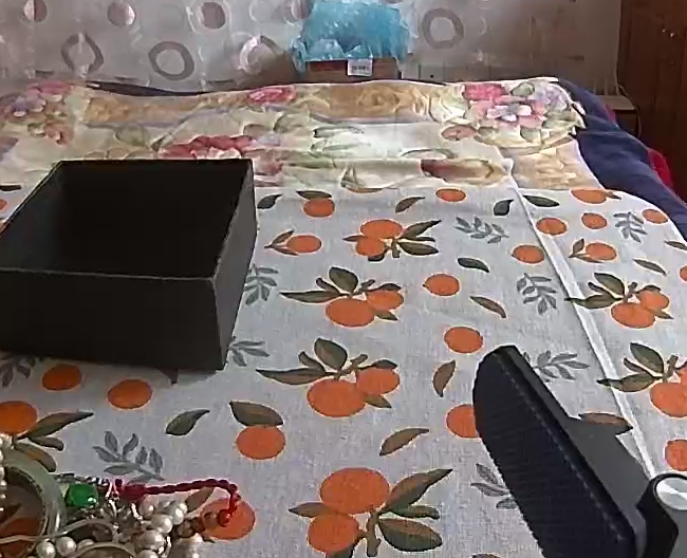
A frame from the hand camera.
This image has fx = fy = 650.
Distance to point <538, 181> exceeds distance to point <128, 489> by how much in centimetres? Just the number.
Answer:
88.3
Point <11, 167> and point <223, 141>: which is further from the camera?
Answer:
point <223, 141>
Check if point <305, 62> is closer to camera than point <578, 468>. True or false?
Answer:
False.
